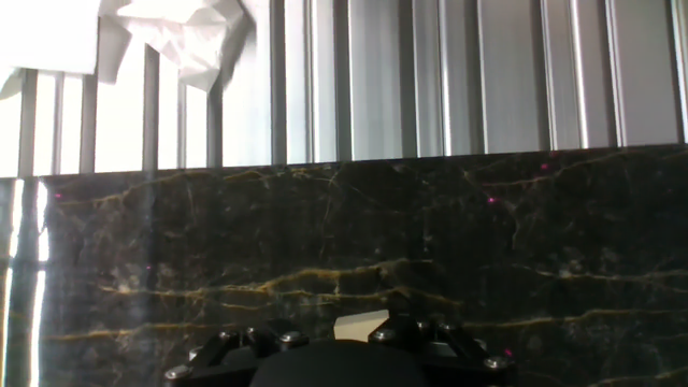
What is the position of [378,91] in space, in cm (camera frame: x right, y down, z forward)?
(1.9, -6.0, 29.9)

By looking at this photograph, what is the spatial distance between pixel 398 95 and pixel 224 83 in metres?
0.11

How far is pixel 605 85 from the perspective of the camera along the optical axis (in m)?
0.29

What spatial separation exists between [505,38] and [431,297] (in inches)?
6.42

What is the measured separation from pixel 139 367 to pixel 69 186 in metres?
0.12

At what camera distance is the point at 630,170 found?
284mm

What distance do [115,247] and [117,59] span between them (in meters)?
0.12

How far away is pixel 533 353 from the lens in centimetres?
27.6

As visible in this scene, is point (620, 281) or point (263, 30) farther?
point (263, 30)

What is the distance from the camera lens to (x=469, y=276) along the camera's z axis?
0.28m

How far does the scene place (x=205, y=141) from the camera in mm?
302

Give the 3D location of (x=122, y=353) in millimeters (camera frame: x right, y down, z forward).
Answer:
(-133, 97, 289)

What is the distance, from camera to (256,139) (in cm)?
30.0

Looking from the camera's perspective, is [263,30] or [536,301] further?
[263,30]

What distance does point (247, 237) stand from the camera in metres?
0.29

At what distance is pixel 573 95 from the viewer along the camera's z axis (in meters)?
0.29
